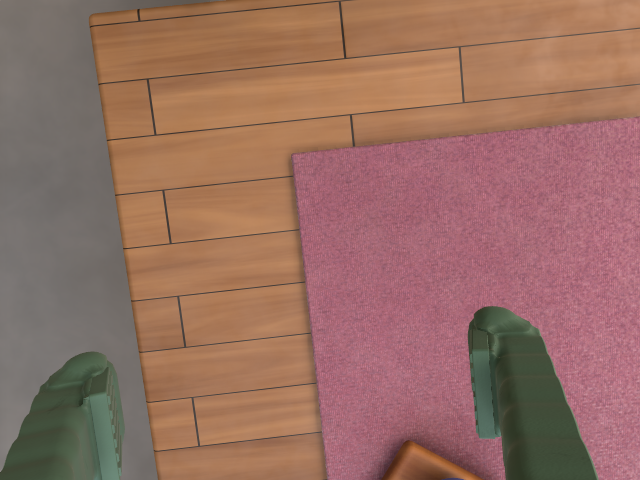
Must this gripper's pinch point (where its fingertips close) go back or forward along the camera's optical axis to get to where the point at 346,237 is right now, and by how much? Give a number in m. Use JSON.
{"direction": "forward", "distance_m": 0.381}

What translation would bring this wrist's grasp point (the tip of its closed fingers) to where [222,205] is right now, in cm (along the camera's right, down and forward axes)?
(-9.9, -9.5, 37.9)

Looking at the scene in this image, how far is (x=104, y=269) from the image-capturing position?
1350 mm

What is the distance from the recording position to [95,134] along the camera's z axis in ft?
4.304

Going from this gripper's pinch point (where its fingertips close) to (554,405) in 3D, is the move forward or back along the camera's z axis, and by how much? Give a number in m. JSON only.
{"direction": "back", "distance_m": 0.084}

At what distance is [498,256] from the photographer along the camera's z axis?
61.6 centimetres

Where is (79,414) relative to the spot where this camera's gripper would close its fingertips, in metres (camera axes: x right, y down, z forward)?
(-0.068, 0.000, -0.050)

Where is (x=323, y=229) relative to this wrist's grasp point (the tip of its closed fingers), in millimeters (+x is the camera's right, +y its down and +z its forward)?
(14, -68, 379)

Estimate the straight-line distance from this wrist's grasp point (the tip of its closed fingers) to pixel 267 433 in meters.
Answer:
0.449

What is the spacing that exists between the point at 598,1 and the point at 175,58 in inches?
18.24

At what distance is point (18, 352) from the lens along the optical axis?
136.7 cm

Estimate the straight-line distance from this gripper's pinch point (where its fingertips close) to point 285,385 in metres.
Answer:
0.422

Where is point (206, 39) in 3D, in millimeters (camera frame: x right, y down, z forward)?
(-122, -215, 585)

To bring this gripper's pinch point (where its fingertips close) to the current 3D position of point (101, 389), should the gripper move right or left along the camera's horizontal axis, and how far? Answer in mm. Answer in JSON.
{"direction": "left", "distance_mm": 65}

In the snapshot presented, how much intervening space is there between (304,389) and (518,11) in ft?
1.588

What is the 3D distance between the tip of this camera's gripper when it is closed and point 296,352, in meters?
0.409

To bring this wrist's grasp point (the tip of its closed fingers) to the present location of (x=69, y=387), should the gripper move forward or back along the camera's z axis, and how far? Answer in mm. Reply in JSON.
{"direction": "back", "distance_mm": 29}

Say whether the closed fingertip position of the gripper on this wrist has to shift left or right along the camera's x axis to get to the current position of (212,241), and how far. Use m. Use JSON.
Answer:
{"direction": "left", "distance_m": 0.111}

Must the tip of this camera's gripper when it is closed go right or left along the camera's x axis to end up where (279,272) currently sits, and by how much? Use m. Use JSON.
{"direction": "left", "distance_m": 0.036}

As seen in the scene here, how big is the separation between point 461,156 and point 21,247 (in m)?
1.158
